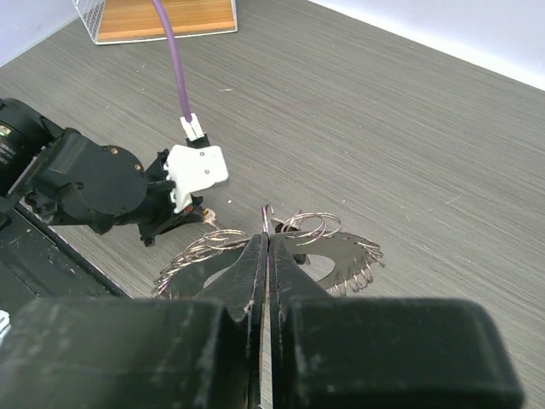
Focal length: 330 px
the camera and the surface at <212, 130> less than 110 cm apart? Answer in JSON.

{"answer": true}

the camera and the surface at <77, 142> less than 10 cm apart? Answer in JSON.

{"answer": false}

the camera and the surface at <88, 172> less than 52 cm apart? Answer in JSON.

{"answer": true}

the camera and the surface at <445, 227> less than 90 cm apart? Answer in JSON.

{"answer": true}

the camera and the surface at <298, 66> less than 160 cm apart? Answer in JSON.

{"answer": true}

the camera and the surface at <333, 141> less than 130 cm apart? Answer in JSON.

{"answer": true}

